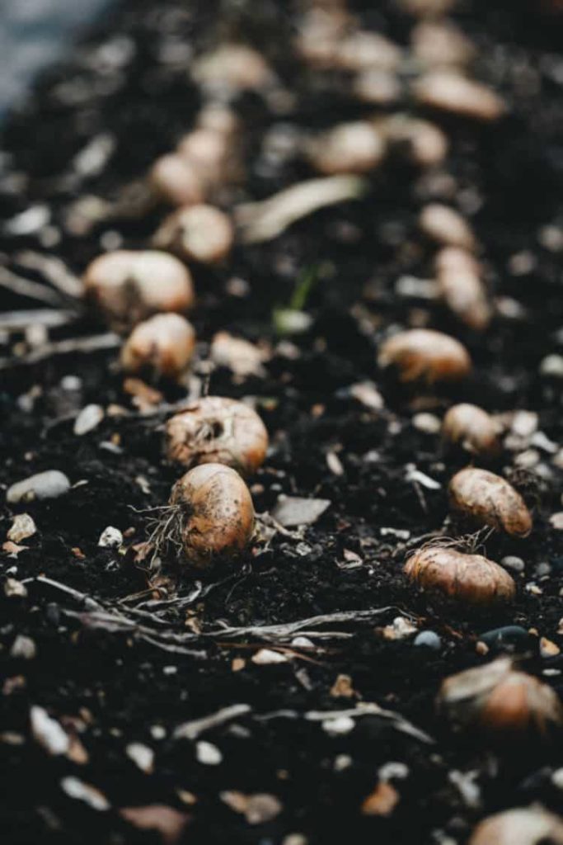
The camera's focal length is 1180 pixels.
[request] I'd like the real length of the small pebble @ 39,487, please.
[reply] Approximately 3.1 cm
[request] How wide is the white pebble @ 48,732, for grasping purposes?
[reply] Approximately 1.2 cm
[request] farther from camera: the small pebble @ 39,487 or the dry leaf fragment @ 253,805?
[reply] The small pebble
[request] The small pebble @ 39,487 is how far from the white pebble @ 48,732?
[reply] Approximately 14.0 cm
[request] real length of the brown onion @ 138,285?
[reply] Approximately 6.3 cm
